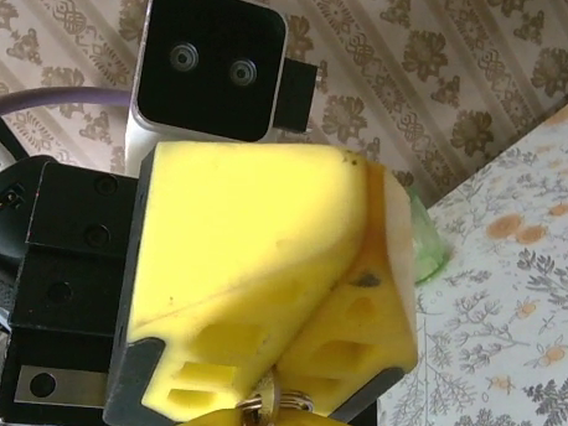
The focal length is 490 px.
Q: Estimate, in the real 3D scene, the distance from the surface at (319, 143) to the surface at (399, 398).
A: 0.395 metres
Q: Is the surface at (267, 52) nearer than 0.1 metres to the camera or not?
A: nope
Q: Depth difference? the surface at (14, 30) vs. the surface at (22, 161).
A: 0.430 metres
